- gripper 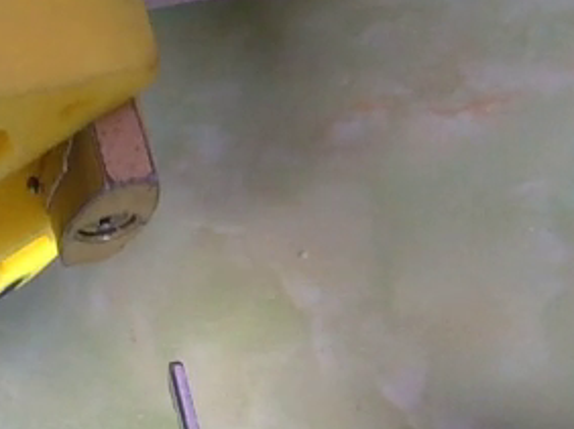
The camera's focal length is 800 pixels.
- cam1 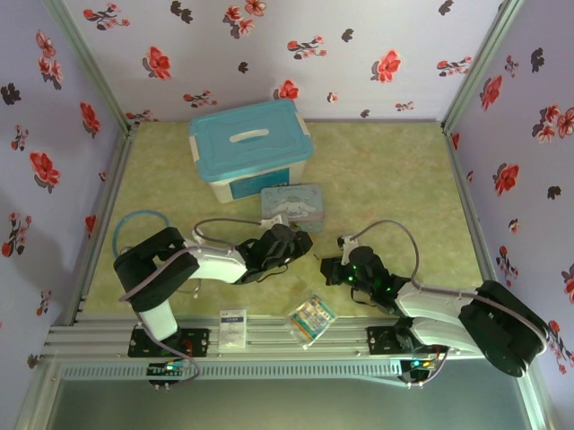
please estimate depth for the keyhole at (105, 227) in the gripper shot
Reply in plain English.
In camera coordinates, the keyhole at (105, 227) in the gripper shot has a depth of 4.4 in.
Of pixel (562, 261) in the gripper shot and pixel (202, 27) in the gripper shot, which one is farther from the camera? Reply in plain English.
Between pixel (202, 27) in the gripper shot and pixel (562, 261) in the gripper shot, the object deeper in the scene is pixel (202, 27) in the gripper shot.
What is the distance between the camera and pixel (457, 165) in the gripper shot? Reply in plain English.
The distance between the camera and pixel (457, 165) in the gripper shot comes out to 5.5 in.
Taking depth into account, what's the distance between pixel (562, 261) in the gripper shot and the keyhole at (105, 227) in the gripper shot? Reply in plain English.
Measured point to point, pixel (562, 261) in the gripper shot and the keyhole at (105, 227) in the gripper shot are 2.7 in apart.
